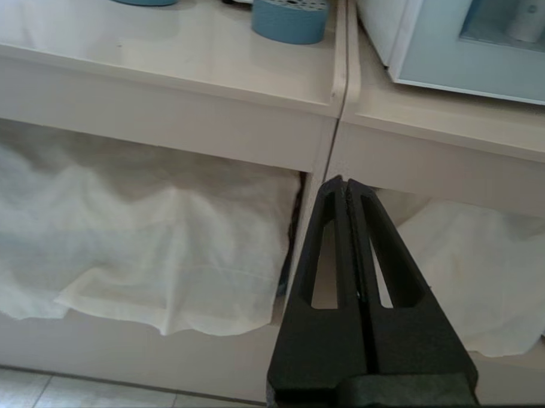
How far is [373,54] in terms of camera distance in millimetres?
607

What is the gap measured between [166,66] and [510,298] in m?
0.736

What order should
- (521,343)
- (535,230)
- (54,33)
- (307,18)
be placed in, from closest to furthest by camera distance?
1. (54,33)
2. (307,18)
3. (535,230)
4. (521,343)

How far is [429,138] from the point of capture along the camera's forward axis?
1.488 ft

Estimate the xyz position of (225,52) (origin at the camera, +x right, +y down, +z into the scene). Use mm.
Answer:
(-62, -204, 534)

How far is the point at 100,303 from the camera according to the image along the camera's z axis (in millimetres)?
788

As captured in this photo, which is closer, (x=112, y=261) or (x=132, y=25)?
(x=132, y=25)

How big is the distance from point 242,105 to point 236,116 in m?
0.018

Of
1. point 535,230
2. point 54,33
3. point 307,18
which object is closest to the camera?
point 54,33

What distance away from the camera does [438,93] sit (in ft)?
1.724

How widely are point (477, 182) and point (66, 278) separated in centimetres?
77.1

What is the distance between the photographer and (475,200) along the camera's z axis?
507 millimetres

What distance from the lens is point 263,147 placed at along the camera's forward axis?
50.8cm

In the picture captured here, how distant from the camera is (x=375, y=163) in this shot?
0.494 m

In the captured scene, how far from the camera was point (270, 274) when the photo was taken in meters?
0.782

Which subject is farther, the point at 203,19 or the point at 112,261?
the point at 112,261

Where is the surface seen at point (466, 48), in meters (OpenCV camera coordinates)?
(0.245, -0.197, 0.472)

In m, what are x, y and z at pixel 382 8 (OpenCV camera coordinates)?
(0.164, -0.291, 0.567)

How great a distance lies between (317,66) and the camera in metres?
0.539

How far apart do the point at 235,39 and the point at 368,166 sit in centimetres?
27.0

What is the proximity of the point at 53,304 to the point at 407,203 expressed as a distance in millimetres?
703

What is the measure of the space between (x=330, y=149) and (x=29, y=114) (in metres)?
0.386
